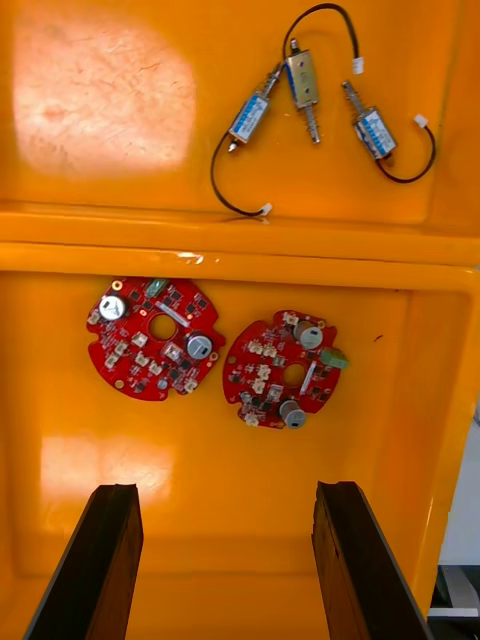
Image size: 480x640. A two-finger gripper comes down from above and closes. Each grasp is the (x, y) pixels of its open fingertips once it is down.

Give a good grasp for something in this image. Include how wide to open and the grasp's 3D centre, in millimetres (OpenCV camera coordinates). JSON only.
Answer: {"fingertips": [[206, 379], [313, 420]], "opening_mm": 89, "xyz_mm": [23, 68, 296]}

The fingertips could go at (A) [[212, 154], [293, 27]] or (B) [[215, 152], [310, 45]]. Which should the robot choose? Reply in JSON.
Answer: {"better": "B", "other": "slips"}

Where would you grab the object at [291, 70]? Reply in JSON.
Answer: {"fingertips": [[228, 164], [305, 36]]}

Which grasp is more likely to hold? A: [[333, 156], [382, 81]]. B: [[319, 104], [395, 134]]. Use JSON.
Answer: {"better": "A", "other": "blocked"}

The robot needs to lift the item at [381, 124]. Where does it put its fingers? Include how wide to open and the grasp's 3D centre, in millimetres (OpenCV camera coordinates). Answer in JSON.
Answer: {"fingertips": [[345, 148], [391, 114]], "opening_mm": 36, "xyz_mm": [90, -117, 256]}

